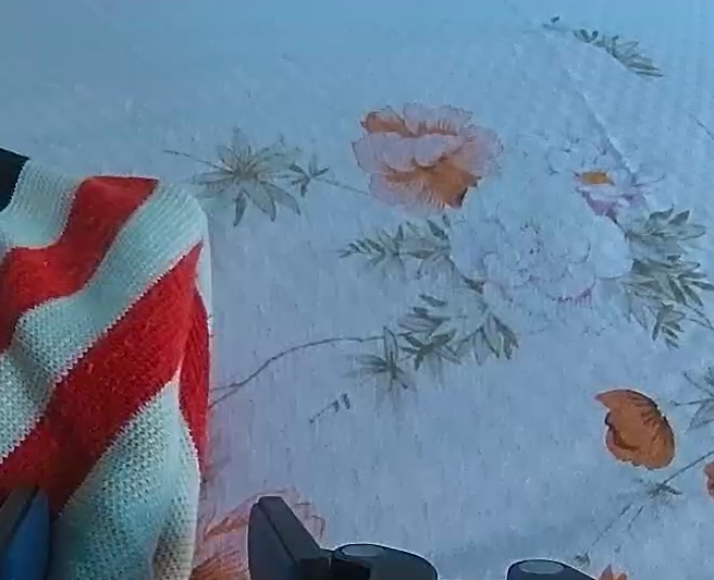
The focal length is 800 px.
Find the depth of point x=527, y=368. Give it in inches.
About 8.3 in from the camera.
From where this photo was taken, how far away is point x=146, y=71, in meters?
The camera is 0.313 m from point x=146, y=71.
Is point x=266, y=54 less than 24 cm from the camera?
no
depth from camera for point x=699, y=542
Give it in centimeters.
17.5 cm or so.
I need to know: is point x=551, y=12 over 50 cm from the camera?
no
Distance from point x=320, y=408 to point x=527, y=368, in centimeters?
~5.7 cm
